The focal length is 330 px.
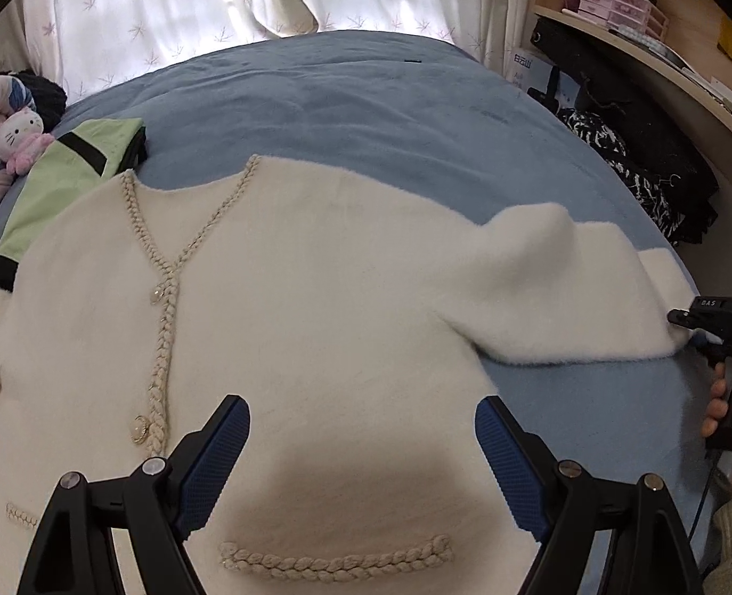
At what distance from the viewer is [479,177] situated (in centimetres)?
38.3

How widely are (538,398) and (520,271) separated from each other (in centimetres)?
11.2

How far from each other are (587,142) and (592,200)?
498mm

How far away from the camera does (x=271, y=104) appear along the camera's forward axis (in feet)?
1.587

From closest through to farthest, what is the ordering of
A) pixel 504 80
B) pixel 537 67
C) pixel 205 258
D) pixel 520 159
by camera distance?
pixel 205 258 → pixel 520 159 → pixel 504 80 → pixel 537 67

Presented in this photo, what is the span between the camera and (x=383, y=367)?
8.88 inches

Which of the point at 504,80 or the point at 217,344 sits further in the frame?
the point at 504,80

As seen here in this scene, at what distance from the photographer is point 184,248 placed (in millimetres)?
292

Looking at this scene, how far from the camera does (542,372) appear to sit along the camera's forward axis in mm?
235

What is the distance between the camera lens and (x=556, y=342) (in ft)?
0.793

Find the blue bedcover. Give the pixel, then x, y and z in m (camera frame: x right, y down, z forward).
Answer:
[360, 107], at (-0.007, -0.313, 0.477)

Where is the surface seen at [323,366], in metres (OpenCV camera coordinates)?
(-0.029, 0.048, 0.224)

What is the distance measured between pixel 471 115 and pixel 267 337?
1.648 feet

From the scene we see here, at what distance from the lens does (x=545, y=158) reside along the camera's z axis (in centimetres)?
42.9

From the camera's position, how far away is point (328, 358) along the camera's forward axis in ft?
0.747

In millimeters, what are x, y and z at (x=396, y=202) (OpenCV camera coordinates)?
(32, -100, 336)

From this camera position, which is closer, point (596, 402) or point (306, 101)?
point (596, 402)

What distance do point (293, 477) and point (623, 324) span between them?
12.76 inches
